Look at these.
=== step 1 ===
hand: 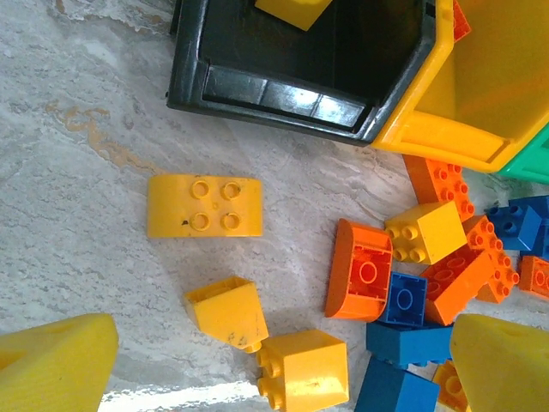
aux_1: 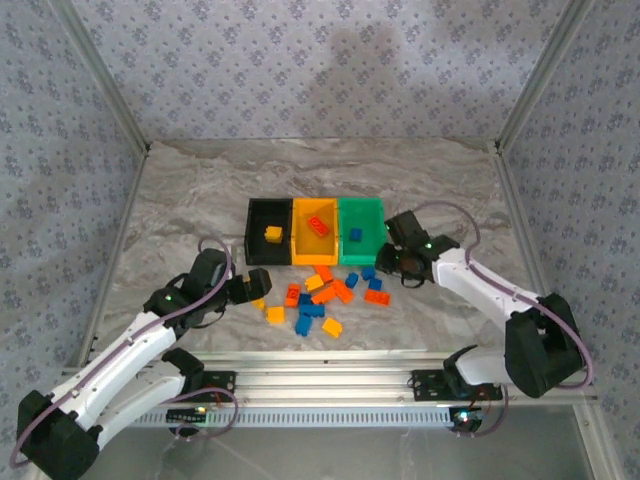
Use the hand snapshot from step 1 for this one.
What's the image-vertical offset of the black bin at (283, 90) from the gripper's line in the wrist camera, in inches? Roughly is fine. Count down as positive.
-2
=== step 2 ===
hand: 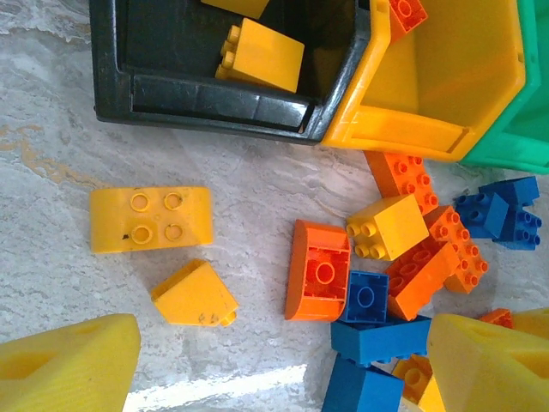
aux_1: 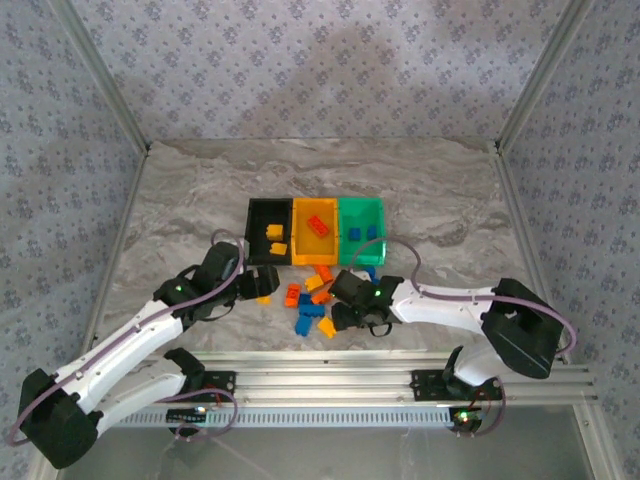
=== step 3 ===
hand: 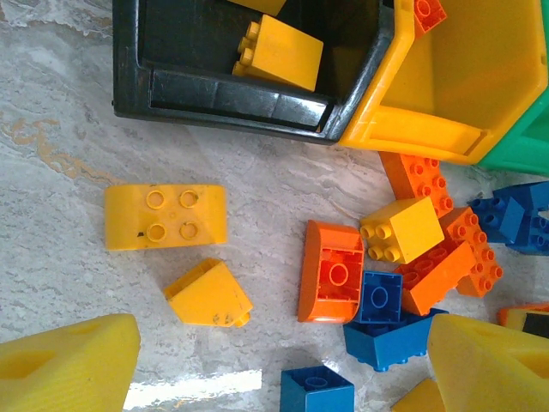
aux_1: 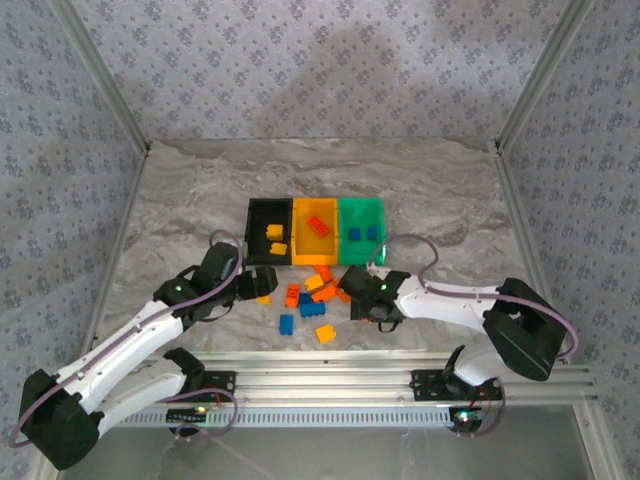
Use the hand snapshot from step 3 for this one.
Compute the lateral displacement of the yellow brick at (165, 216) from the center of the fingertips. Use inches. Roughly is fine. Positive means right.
-2
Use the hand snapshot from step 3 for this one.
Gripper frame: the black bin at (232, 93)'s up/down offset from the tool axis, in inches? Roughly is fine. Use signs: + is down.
-2
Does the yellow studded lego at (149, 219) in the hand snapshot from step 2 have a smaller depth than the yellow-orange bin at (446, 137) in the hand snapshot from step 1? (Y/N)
Y
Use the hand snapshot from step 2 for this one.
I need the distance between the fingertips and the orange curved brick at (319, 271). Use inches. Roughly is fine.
5
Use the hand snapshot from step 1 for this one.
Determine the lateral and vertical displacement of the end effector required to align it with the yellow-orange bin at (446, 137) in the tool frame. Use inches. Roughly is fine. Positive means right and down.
(4, -1)
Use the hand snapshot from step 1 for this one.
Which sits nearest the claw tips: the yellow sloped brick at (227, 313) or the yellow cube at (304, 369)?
yellow sloped brick
